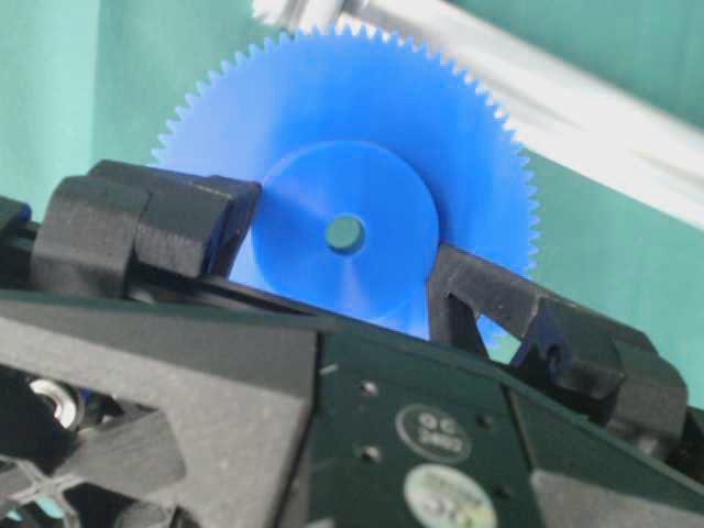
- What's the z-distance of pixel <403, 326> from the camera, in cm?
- About 18.3 centimetres.
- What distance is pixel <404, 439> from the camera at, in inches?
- Estimated at 3.5 inches.
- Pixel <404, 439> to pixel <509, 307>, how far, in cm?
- roughly 7.6 centimetres
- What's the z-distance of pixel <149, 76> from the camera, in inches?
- Somewhere near 10.2 inches.
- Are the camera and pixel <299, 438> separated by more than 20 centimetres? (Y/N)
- N
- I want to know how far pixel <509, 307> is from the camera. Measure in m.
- Estimated at 0.157 metres.
